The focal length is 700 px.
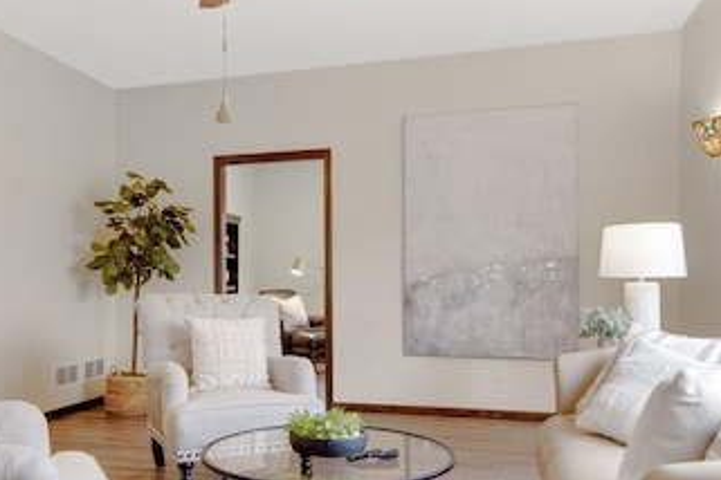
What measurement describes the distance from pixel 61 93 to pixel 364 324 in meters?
2.96

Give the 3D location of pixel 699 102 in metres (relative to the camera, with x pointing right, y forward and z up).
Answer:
(2.03, 4.65, 0.83)

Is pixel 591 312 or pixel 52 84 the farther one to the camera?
pixel 52 84

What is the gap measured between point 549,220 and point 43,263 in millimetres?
3713

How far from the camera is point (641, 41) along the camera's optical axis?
5.21m

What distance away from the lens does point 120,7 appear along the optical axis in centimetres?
426

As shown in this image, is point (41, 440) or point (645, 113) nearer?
point (41, 440)

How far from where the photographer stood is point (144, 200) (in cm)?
537

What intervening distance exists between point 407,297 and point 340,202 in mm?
905

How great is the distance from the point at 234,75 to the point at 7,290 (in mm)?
2478

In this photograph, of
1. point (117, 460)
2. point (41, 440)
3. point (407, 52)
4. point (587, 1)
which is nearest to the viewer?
point (41, 440)

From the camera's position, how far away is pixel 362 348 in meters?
5.49

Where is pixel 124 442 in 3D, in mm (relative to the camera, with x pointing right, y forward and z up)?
(-1498, 4235, -1287)

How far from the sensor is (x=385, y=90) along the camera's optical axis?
5552 millimetres

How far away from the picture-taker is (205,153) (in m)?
5.85

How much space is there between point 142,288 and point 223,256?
79 cm

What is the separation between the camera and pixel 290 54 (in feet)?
17.5

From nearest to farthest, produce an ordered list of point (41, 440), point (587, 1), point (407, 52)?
point (41, 440), point (587, 1), point (407, 52)

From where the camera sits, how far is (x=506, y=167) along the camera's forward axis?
17.5 ft

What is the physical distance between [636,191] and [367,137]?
6.39ft

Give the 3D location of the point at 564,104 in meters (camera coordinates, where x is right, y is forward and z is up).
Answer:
(1.41, 5.29, 0.95)

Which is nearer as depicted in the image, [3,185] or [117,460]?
[117,460]

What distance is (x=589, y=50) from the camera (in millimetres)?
5265
